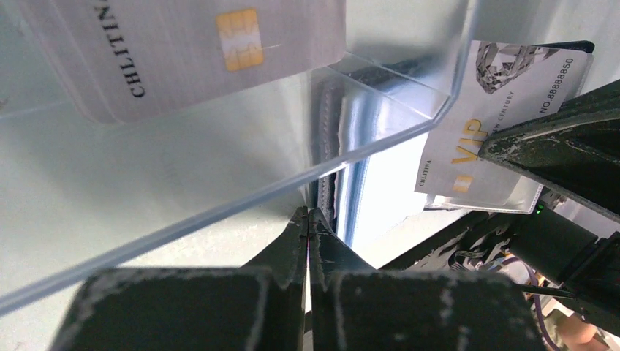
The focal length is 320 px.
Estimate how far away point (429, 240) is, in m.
0.262
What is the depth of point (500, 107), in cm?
15.2
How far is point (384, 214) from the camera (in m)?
0.185
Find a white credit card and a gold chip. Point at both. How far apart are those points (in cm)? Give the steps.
White credit card: pixel (149, 56), depth ~ 5.6 cm
Gold chip: pixel (237, 22), depth ~ 6.2 cm
Difference in the image plane ~ 1.7 cm
Depth difference = 6.2 - 5.6 = 0.6 cm
Distance = sqrt(difference in the image plane**2 + depth difference**2) = sqrt(1.7**2 + 0.6**2) = 1.8 cm
